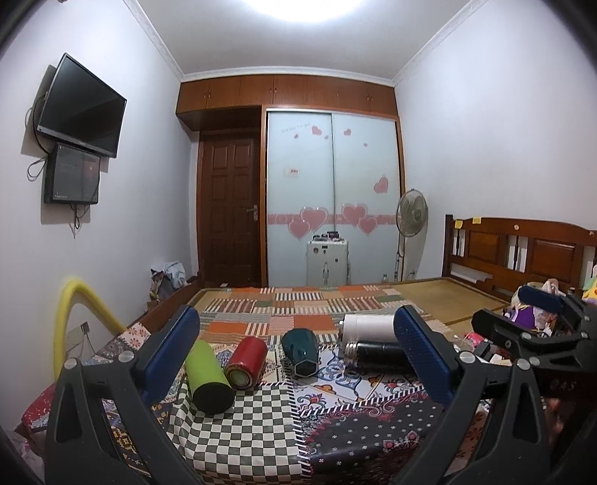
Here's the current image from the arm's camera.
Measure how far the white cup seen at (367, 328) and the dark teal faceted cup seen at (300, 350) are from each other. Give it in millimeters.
144 mm
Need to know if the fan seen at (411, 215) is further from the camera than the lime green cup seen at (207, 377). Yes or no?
Yes
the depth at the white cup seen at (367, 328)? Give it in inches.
17.1 in
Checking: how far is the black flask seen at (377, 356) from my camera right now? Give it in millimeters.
364 mm
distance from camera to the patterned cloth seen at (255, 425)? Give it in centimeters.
25.4 cm
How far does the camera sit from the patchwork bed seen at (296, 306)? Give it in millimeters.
1241 mm
